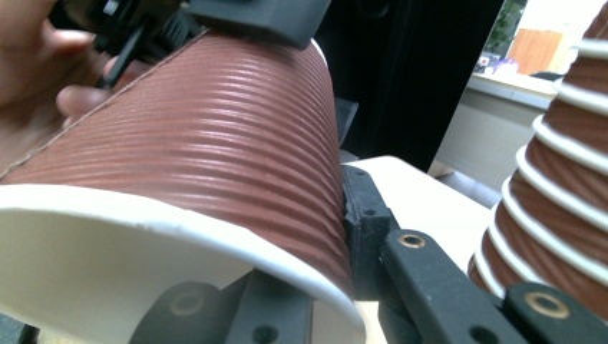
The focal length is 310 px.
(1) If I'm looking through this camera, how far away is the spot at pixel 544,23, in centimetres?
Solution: 194.1 cm
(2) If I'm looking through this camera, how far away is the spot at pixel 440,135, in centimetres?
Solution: 124.0 cm
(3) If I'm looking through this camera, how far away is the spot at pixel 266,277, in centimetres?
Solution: 6.4 cm
